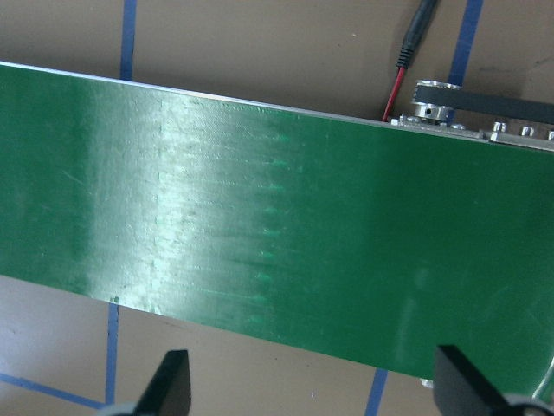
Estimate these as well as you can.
the belt at (259, 217) along-axis offset from the jaw tips: 9 cm.
end effector line-up move for the belt at (259, 217): 2 cm to the left, 4 cm up.
